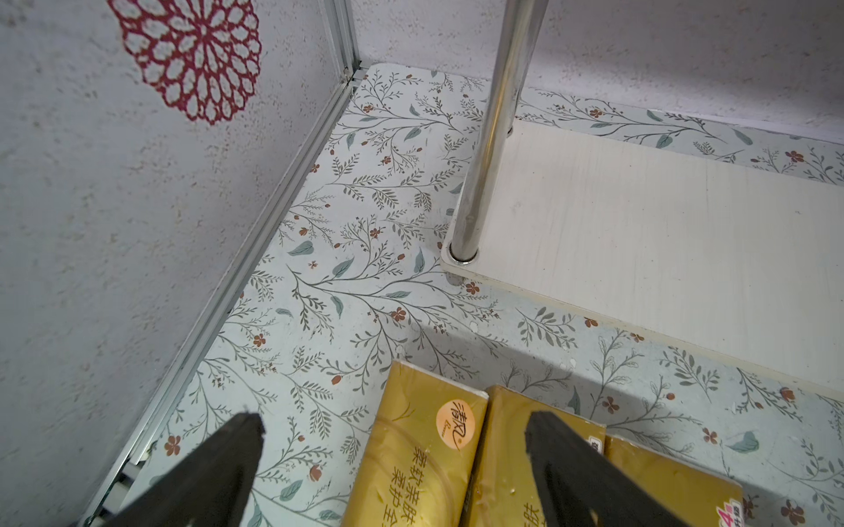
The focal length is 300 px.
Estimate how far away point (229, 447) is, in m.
0.075
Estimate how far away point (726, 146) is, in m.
0.388
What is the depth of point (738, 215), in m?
0.280
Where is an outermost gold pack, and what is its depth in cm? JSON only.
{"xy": [411, 481], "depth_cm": 20.9}
